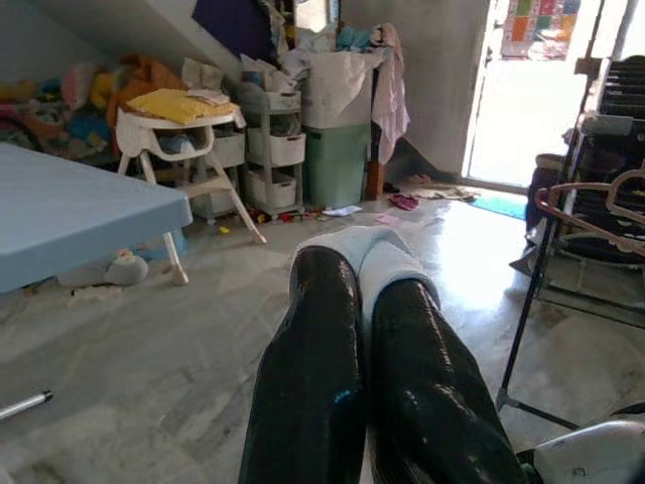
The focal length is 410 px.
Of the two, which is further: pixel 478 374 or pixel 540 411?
pixel 540 411

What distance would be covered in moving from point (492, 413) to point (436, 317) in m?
0.017

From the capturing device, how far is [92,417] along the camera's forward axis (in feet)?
3.551

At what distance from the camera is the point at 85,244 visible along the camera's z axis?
51.2cm

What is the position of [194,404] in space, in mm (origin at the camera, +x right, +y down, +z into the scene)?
(-369, 454, 1134)

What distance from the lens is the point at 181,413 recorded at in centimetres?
110.4

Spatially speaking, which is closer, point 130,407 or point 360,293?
point 360,293

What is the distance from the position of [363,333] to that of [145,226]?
57.1cm

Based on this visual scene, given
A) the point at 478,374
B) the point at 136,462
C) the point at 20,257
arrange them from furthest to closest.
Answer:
the point at 136,462, the point at 20,257, the point at 478,374

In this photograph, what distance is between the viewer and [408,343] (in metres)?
0.064

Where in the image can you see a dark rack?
(544, 292)

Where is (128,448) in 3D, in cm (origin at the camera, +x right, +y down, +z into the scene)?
(-48.9, 51.0, 100.4)

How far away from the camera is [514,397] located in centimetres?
120.9

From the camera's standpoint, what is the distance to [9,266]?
44.7 cm

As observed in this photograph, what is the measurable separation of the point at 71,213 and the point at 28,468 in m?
0.778

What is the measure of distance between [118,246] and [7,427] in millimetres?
878

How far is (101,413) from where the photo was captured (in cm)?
109.7

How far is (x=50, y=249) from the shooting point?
0.479 meters
